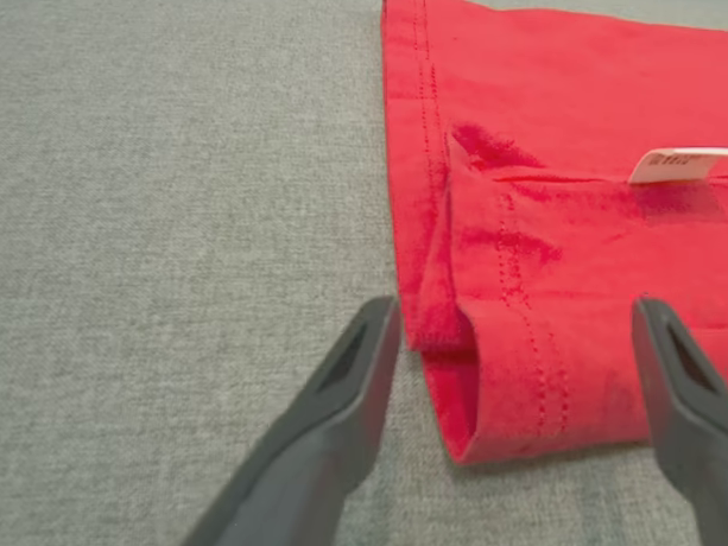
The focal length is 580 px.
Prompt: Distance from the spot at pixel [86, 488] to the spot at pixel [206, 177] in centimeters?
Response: ~8.9 centimeters

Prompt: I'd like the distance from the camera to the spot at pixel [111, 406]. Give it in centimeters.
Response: ~13.1 centimeters

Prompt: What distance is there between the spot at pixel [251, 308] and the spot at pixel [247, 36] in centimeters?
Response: ~14.0 centimeters

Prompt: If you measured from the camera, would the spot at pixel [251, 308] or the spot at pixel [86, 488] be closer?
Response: The spot at pixel [86, 488]

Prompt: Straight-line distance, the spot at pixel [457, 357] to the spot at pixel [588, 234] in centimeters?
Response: ~4.9 centimeters

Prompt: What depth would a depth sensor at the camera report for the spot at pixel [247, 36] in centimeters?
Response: ~24.0 centimeters

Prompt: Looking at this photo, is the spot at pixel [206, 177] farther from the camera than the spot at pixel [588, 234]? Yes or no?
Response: Yes

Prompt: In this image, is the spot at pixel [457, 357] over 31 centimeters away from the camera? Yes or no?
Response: No

